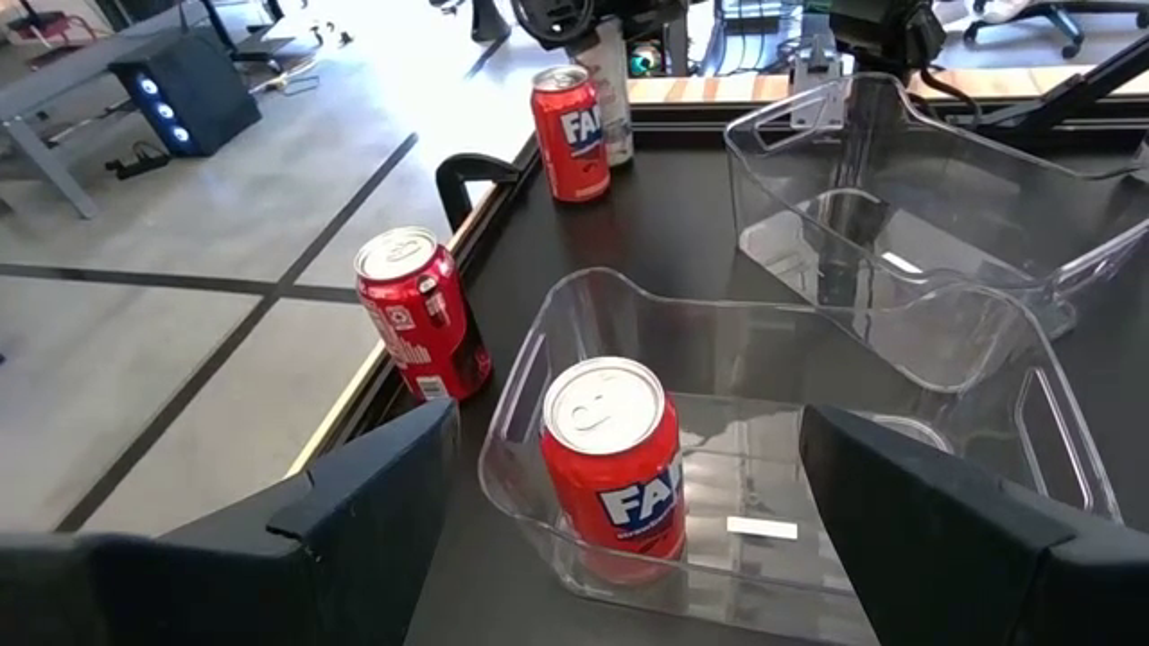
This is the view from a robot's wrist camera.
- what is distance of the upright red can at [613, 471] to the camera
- 24.2 cm.
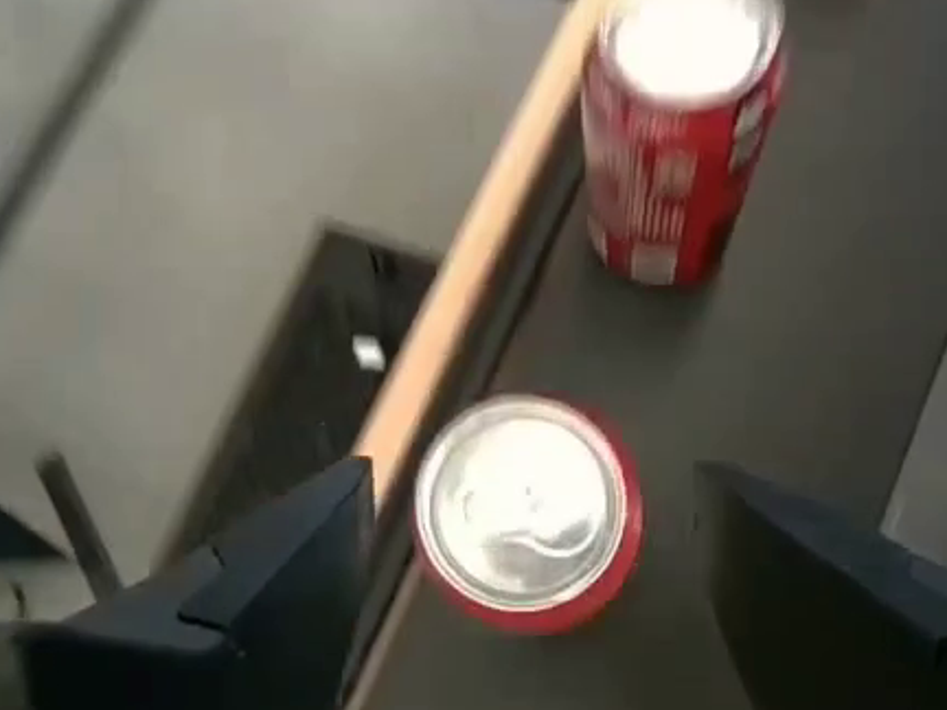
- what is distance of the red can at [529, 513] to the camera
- 19.5 cm.
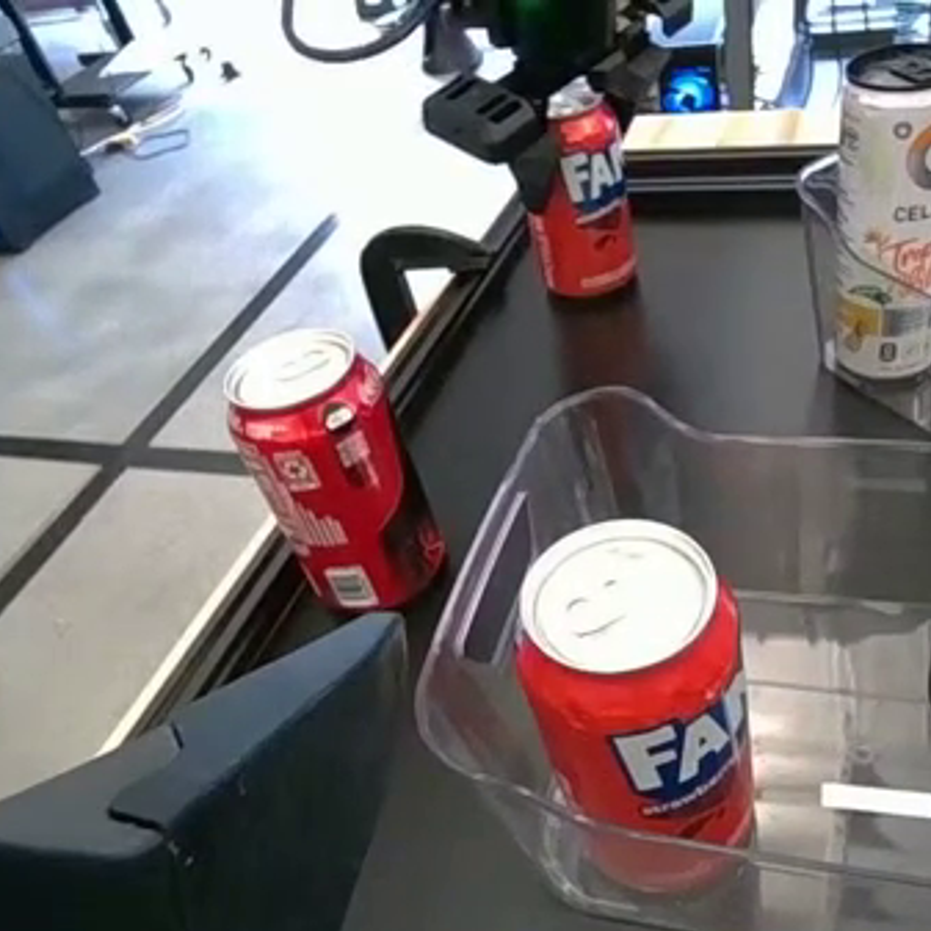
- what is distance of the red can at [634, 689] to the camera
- 22.7 cm.
